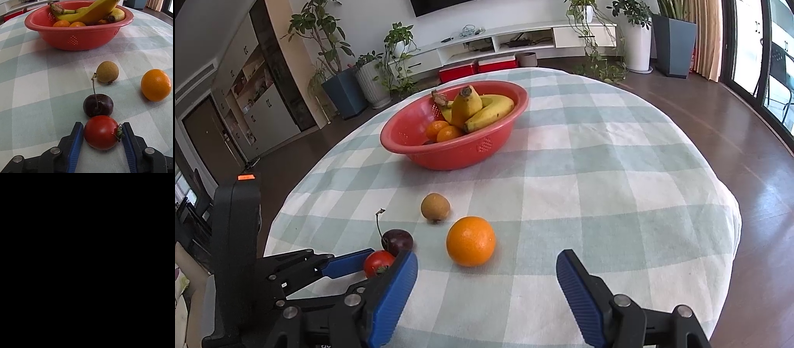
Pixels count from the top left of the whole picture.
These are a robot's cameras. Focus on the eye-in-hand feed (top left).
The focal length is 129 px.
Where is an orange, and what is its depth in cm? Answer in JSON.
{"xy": [156, 85], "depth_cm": 13.6}
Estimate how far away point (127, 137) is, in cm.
9.6
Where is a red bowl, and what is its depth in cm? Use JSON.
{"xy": [81, 37], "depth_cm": 16.1}
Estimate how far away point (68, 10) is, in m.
0.231
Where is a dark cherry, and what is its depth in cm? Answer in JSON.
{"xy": [98, 105], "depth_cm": 12.2}
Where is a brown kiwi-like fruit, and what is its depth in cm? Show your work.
Position in the image: (107, 71)
Edges: (102, 83), (112, 61)
Span in the image = sqrt((112 - 102)^2 + (83 - 61)^2) = 24 px
Real span ≈ 2.9 cm
Depth = focal length * real span / span in the image = 129 * 2.9 / 24 = 15.6 cm
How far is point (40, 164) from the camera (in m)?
0.061
